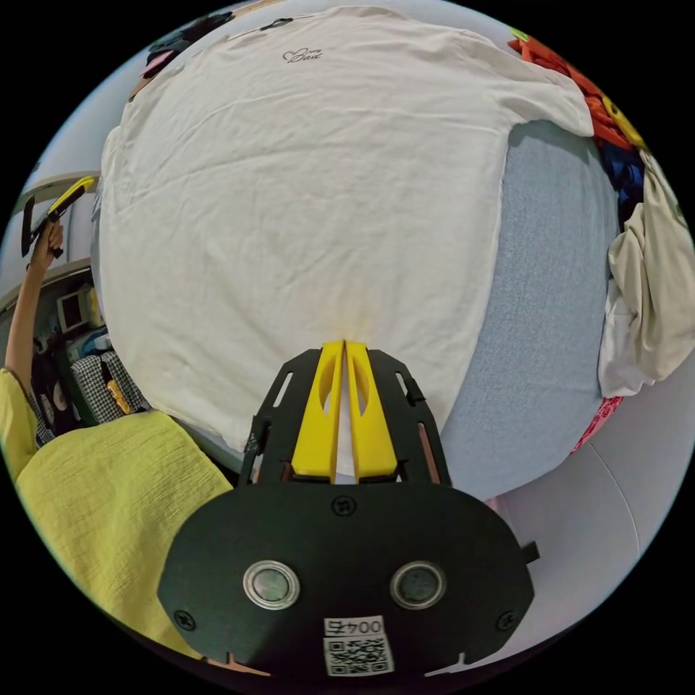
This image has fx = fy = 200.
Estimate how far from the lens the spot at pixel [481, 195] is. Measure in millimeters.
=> About 120 mm.
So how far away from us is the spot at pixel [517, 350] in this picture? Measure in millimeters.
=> About 171 mm.
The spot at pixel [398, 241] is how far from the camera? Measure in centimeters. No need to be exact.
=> About 15 cm.
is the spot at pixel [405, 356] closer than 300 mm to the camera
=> Yes.
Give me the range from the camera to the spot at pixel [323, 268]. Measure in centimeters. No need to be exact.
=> About 17 cm.
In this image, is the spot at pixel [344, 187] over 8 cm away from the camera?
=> Yes.
